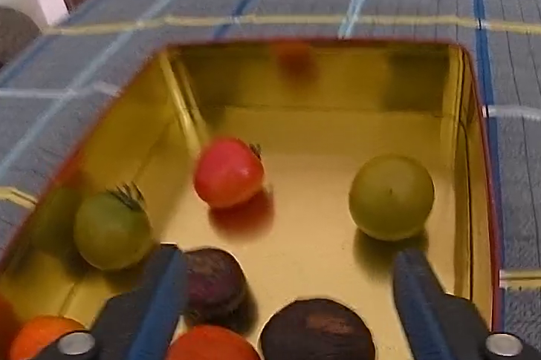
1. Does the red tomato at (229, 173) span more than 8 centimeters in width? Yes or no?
No
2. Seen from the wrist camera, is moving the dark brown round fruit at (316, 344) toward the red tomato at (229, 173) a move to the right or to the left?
Left
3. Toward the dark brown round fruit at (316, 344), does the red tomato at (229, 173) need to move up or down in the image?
Down
